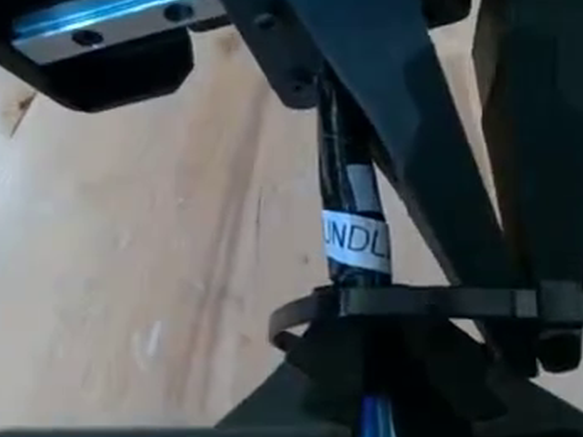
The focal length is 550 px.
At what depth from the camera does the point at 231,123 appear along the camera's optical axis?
11.26 inches

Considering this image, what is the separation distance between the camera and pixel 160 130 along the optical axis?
286 mm

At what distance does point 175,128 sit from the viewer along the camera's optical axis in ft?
0.939

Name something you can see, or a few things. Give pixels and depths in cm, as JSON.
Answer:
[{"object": "white label", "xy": [355, 239], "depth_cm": 9.5}]

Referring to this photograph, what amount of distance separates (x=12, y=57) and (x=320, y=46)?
0.073m

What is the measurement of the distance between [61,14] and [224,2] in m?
0.039

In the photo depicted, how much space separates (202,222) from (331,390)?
0.185m

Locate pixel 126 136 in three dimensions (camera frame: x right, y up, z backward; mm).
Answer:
(-84, 41, -284)

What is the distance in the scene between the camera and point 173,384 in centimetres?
19.5

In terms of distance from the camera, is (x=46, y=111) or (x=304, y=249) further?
(x=46, y=111)

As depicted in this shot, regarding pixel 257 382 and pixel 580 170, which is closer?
pixel 580 170

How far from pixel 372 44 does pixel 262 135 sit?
204mm

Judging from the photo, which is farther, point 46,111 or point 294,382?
point 46,111

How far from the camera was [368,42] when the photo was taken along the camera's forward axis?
78 mm

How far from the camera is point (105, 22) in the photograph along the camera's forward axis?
110 millimetres

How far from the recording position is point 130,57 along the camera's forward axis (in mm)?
127

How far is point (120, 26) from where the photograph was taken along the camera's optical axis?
11.2 centimetres

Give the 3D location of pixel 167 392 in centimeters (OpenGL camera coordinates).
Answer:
(-4.3, -6.1, -19.3)
